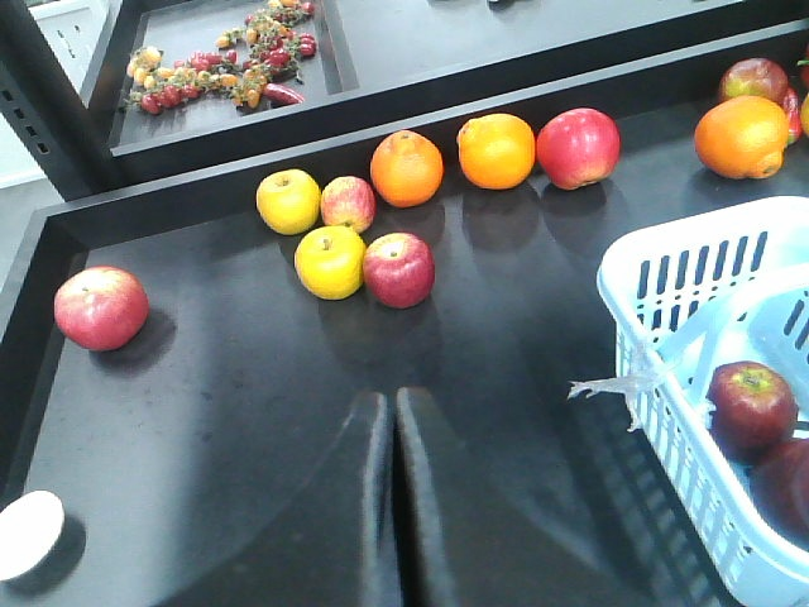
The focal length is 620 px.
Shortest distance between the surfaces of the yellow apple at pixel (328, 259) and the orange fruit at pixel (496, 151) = 6.5 inches
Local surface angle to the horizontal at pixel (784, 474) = 51°
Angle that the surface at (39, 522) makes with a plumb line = 70°
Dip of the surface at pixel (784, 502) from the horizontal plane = 65°
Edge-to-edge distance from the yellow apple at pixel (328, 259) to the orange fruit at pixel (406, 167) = 3.7 inches
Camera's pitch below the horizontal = 48°
